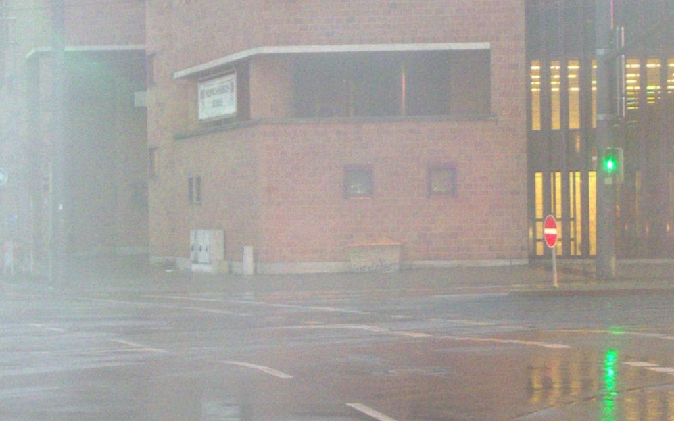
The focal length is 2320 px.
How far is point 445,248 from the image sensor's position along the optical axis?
67000mm

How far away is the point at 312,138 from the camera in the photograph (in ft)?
220

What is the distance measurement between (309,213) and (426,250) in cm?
353

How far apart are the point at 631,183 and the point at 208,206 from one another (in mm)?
21753

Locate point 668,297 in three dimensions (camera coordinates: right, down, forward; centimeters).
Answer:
(583, 153, 4088)

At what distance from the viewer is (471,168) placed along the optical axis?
6708cm

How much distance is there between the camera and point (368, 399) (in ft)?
220

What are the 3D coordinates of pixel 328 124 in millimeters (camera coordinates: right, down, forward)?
(-244, -2474, 67078)

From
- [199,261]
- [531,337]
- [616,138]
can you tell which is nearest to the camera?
[531,337]

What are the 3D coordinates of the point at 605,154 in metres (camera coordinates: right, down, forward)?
(7.64, -1.59, 66.31)

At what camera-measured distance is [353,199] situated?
67036mm

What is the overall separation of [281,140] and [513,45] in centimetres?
721

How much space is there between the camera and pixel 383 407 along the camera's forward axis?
67066 mm

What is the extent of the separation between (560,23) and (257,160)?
395 inches

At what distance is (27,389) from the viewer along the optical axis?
78928 millimetres

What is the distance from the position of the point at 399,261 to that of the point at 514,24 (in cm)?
765

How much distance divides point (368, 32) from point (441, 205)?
212 inches

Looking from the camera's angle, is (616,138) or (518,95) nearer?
(616,138)

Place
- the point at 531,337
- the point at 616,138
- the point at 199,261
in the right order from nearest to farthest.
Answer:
the point at 531,337 → the point at 616,138 → the point at 199,261

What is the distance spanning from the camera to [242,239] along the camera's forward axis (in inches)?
2816

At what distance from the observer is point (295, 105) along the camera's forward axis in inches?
2700

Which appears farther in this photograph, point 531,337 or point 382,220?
point 382,220

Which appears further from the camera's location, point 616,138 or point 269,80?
point 269,80
